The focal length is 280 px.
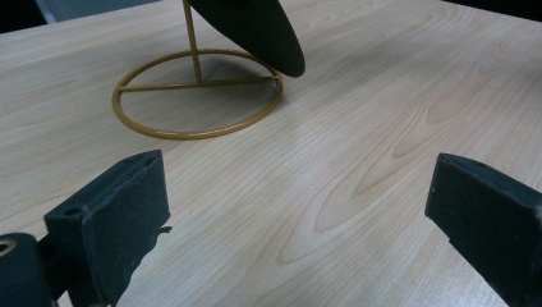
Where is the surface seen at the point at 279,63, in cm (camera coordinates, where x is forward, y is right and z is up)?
(20.8, 0.6, 6.8)

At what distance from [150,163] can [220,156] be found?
12.1cm

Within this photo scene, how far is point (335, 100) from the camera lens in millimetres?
257

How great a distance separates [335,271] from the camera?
142 mm

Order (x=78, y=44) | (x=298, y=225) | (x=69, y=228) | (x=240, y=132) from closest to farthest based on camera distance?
1. (x=69, y=228)
2. (x=298, y=225)
3. (x=240, y=132)
4. (x=78, y=44)

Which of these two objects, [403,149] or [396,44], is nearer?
[403,149]

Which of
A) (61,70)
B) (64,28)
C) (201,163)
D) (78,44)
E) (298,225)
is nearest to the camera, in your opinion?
(298,225)

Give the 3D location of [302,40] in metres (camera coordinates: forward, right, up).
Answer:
(0.360, 0.040, 0.148)

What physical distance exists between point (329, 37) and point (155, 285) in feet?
1.12

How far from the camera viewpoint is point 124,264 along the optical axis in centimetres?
6.9

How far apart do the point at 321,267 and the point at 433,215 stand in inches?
2.82

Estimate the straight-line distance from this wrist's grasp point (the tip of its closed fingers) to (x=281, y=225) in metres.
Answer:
0.06

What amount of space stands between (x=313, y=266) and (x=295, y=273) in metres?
0.01

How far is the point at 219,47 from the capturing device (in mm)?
340

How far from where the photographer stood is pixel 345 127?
228mm

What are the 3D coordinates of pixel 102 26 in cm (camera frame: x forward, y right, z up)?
(39.3, -24.0, 18.2)

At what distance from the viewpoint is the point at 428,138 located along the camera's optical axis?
0.717 feet

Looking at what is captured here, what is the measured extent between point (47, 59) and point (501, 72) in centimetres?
50.8

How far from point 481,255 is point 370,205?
10.1 cm

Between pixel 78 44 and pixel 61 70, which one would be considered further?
pixel 78 44

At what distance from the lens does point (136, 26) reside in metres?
0.39

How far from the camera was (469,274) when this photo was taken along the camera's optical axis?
14.2 centimetres

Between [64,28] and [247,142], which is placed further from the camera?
[64,28]

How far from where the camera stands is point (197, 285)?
0.448 ft

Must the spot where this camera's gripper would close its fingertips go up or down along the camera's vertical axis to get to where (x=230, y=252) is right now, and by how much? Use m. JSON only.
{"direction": "down", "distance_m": 0.046}

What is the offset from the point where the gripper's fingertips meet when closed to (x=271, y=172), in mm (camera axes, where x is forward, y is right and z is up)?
(78, -9, -5)

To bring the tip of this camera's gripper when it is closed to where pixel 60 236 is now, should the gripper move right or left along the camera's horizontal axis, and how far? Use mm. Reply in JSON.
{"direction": "left", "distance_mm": 53}
